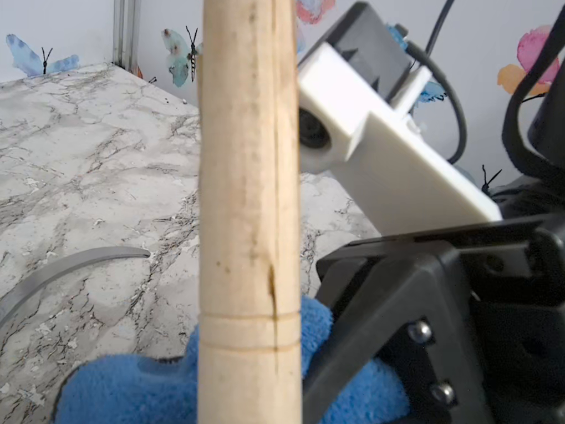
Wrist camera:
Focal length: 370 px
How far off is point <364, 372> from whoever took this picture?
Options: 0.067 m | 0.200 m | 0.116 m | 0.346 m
0.116 m
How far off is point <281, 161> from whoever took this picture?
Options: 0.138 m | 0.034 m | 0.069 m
0.069 m
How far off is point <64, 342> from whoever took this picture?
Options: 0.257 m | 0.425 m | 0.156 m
0.257 m
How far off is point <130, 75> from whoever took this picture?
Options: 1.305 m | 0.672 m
0.672 m
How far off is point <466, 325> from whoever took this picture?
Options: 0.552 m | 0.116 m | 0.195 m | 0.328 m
0.116 m
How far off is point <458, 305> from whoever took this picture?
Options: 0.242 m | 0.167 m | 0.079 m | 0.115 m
0.115 m
